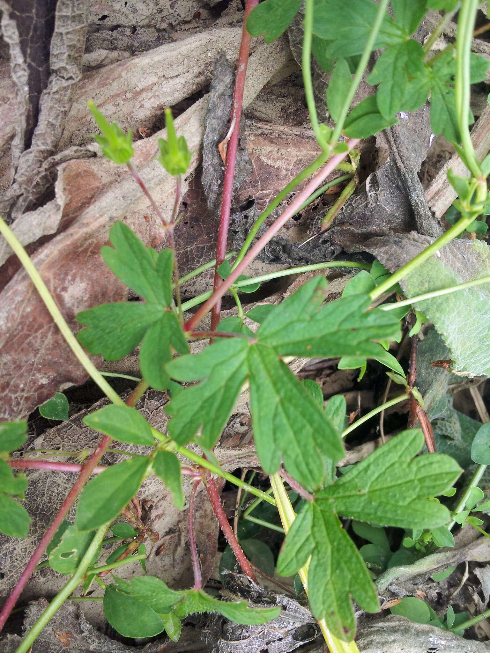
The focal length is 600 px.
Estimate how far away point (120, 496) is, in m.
0.097
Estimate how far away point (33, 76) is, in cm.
12.5
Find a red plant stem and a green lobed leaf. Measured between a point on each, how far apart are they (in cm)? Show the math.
Red plant stem: at (268, 235), depth ≈ 11.2 cm
Green lobed leaf: at (395, 485), depth ≈ 10.3 cm
Difference across the image ≈ 4.9 cm
Depth difference = 11.2 − 10.3 = 0.9 cm
Total distance = √(difference across the image² + depth difference²) = √(4.9² + 0.9²) = 5.0 cm
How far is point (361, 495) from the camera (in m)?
0.104
